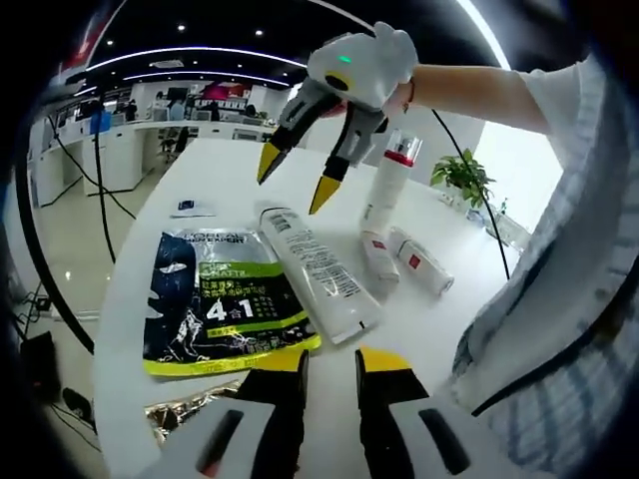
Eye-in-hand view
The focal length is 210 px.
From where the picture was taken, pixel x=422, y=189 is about 48.8 in away.
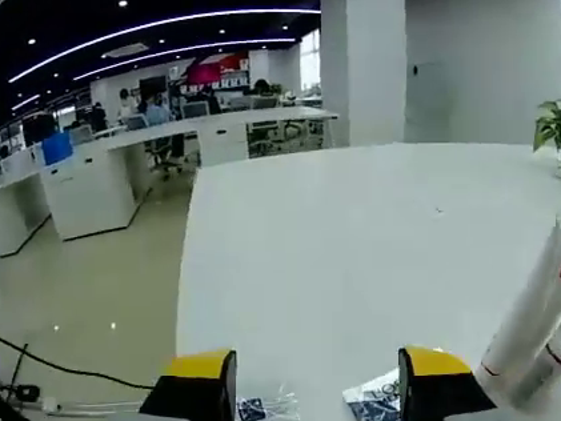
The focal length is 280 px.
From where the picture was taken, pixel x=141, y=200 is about 108.2 in away.
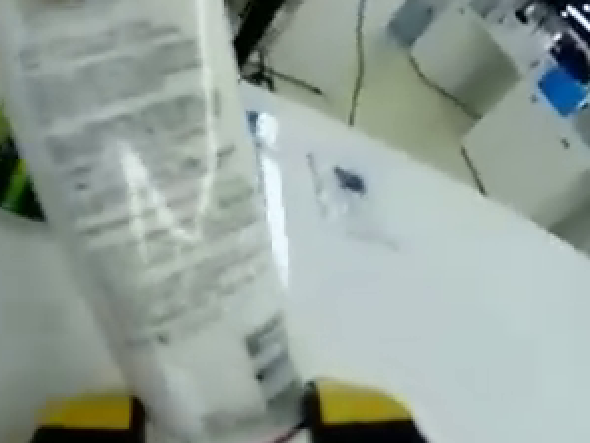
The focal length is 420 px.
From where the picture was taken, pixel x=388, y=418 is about 3.5 in away.
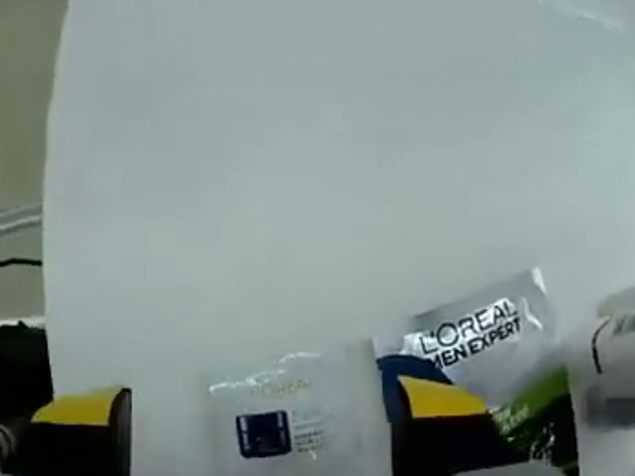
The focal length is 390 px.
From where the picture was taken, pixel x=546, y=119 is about 9.8 in away.
